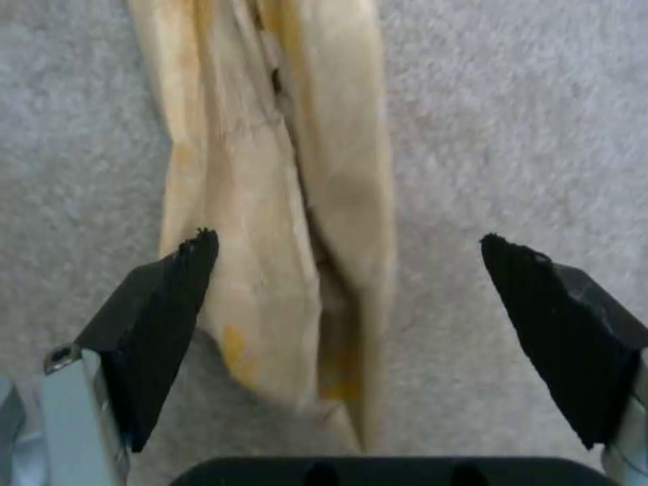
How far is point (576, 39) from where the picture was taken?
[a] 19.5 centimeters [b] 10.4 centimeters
[a] 19.5 centimeters
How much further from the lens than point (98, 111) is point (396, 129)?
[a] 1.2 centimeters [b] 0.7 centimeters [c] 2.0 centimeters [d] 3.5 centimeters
[d] 3.5 centimeters
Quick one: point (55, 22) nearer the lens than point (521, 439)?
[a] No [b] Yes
[b] Yes
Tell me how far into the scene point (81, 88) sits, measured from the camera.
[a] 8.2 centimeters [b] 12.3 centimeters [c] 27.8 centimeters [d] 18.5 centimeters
[b] 12.3 centimeters
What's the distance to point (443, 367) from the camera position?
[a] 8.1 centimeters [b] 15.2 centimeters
[b] 15.2 centimeters
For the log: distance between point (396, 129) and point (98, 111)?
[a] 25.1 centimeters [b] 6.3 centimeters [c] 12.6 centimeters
[c] 12.6 centimeters
